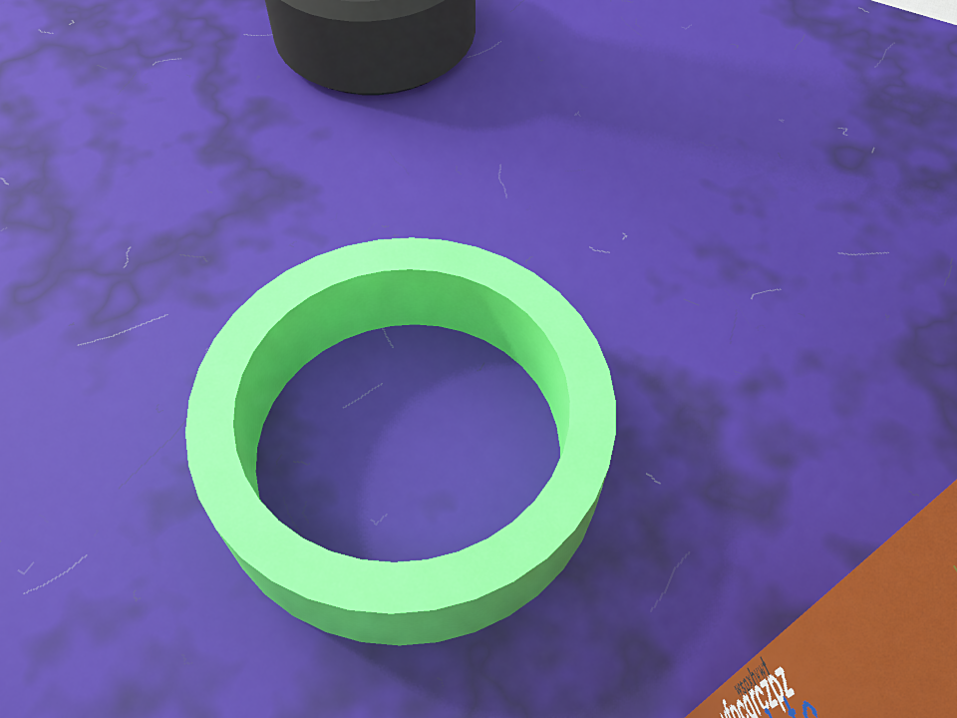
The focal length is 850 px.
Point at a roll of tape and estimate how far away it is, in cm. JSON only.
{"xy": [355, 307], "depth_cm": 22.1}
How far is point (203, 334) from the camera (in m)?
0.231
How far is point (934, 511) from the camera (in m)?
0.081
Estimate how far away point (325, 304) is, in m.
0.214
